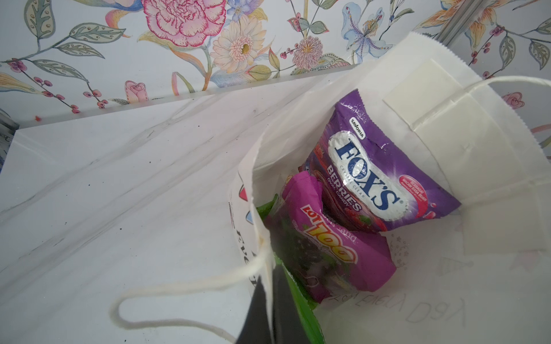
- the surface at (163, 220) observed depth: 34.3 cm
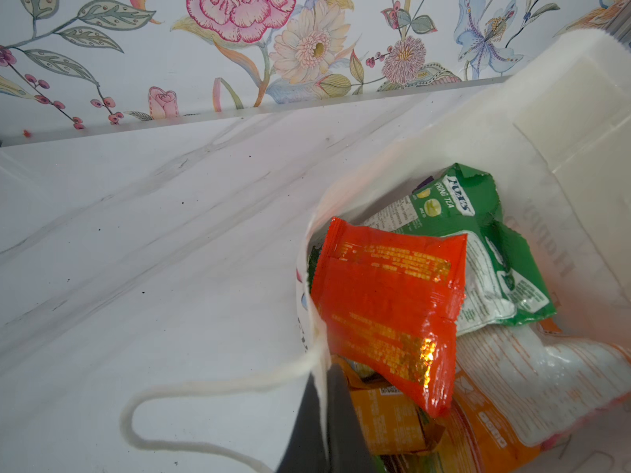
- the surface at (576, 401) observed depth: 12.7 cm
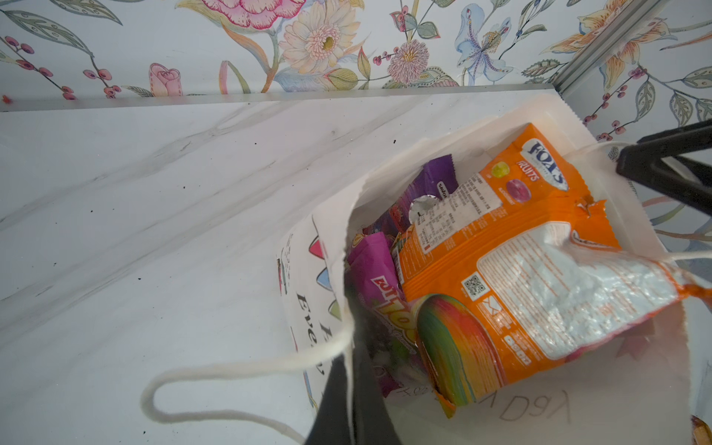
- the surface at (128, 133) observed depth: 38.1 cm
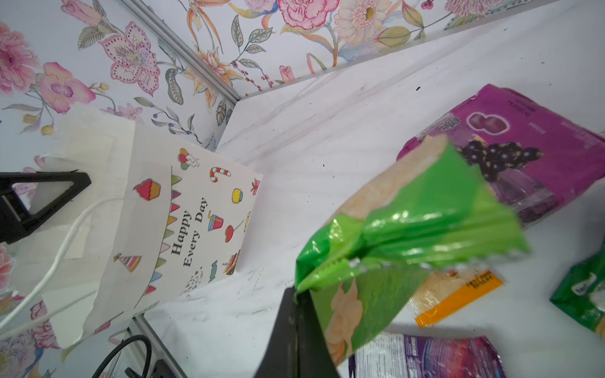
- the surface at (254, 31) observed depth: 57.5 cm
